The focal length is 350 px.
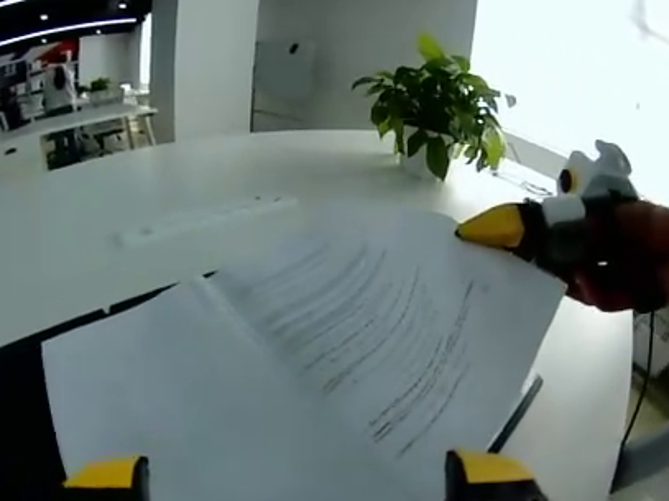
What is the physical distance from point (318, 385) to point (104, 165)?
82.0 cm

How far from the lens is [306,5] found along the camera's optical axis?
2778mm

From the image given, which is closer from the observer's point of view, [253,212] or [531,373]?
[531,373]

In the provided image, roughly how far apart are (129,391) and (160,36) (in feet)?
9.89

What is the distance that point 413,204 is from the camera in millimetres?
663

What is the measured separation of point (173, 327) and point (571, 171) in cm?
38.1

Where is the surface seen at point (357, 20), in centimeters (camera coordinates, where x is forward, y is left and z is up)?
(254.0, -25.3, 201.7)

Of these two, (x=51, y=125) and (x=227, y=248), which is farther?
(x=51, y=125)

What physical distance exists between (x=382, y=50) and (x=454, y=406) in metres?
2.92

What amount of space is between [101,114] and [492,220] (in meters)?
2.67

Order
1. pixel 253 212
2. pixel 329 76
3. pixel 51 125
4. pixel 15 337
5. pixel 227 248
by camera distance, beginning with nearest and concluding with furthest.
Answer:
pixel 15 337 < pixel 227 248 < pixel 253 212 < pixel 51 125 < pixel 329 76

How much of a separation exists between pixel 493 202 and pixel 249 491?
838 mm

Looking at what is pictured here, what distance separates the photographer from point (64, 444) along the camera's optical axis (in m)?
0.15

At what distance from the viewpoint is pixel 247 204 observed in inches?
21.58

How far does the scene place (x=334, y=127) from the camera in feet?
9.99

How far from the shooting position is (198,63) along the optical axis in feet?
7.59

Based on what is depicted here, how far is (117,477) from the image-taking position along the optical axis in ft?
0.23

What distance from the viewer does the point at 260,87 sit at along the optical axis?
334.7 centimetres

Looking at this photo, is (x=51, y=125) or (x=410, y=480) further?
(x=51, y=125)

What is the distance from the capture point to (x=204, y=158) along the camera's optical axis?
795 millimetres

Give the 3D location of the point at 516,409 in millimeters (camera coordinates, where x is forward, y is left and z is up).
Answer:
(250, -164, -131)

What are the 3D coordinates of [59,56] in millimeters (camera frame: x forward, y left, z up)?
(4143, 4803, 3903)

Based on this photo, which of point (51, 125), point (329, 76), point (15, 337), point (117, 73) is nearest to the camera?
point (15, 337)
